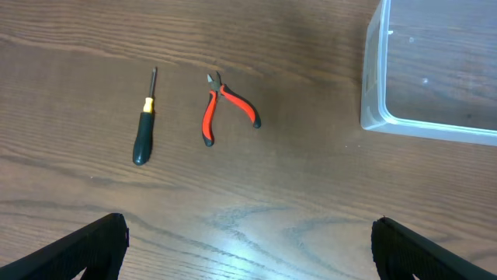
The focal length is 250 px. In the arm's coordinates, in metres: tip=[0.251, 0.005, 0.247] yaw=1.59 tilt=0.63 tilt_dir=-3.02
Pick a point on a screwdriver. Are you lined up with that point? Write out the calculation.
Screwdriver: pixel (142, 148)
Where the gripper would land, going straight down: (262, 197)
Gap right in the image ≈ -0.170 m
Gap up in the image ≈ 0.065 m
Image right, in the arm's axes = (cos(yaw), sin(yaw)) = (cos(1.59), sin(1.59)) = (-0.019, 1.000)
Image up, in the arm's axes = (-sin(yaw), cos(yaw)) = (-1.000, -0.019)
Move = gap right × image right + gap up × image up = -0.170 × (-0.019, 1.000) + 0.065 × (-1.000, -0.019) = (-0.062, -0.171) m
Goal = tip + move = (0.251, 0.005) + (-0.062, -0.171) = (0.189, -0.166) m
Length of the move = √((-0.062)² + (-0.171)²) = 0.182 m
Lined up (within 0.02 m)? 0.182 ≥ 0.02, so no
